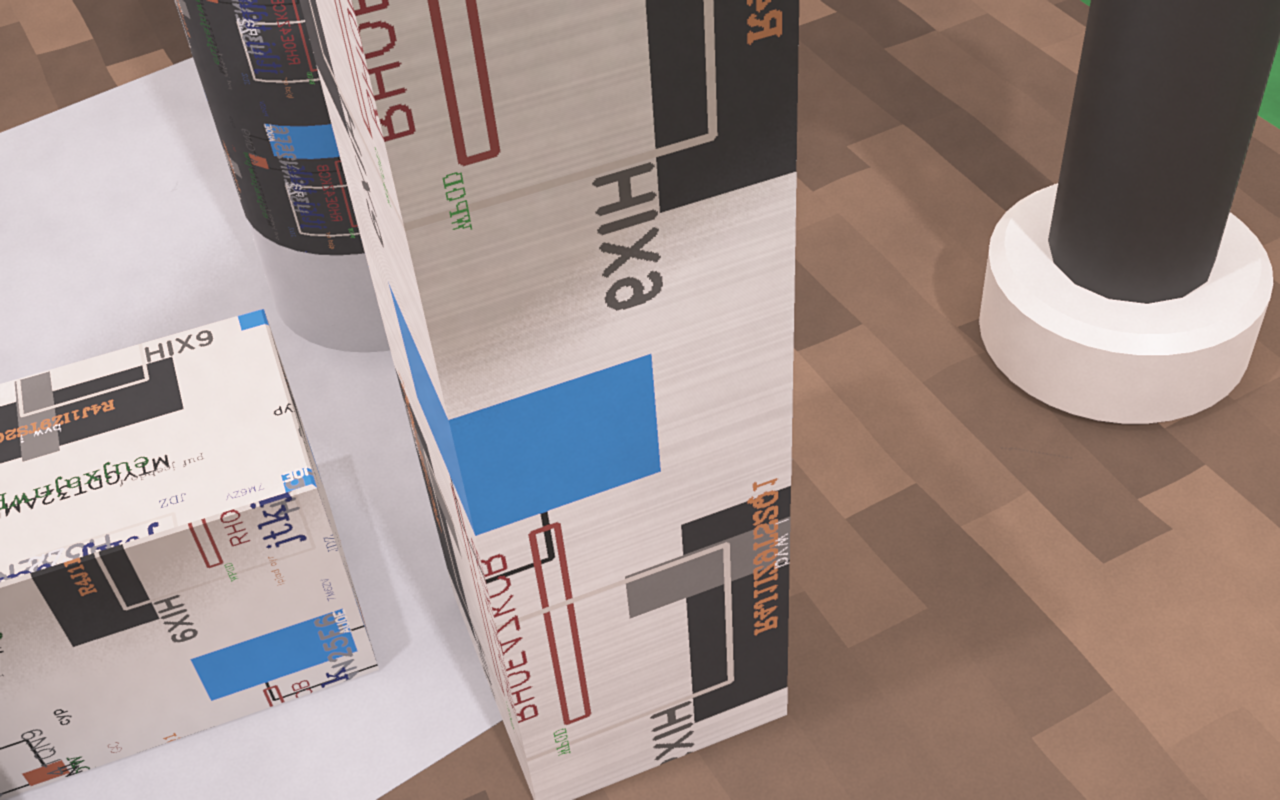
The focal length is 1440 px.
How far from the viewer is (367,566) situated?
1.300ft

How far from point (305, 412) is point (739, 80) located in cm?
25.4

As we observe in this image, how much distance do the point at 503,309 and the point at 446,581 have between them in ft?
0.570

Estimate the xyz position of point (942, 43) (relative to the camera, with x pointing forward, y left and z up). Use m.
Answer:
(0.558, -0.117, 0.138)

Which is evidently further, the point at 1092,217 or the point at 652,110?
the point at 1092,217

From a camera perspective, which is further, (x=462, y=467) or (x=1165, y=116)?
(x=1165, y=116)

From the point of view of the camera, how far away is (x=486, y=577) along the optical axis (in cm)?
27.5

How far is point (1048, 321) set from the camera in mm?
400

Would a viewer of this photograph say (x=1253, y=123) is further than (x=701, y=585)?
Yes

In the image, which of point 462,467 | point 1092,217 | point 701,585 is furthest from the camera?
point 1092,217

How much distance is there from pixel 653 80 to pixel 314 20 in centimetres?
6.7

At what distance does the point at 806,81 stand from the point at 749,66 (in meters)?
0.338

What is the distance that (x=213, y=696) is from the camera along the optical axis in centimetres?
35.5

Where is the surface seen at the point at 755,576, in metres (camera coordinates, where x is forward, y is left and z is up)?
(0.310, -0.025, -0.038)

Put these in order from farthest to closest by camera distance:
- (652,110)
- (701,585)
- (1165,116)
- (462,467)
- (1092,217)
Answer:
(1092,217), (1165,116), (701,585), (462,467), (652,110)

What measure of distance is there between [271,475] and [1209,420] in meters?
0.263

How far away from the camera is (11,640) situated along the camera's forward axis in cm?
31.8

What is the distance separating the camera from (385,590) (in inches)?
15.36

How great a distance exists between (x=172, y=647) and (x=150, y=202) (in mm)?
232

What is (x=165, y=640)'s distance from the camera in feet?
1.100

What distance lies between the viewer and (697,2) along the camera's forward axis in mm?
208

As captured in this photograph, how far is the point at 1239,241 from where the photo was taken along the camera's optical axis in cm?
41.5

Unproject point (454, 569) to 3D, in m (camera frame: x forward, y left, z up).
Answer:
(0.351, 0.045, -0.041)
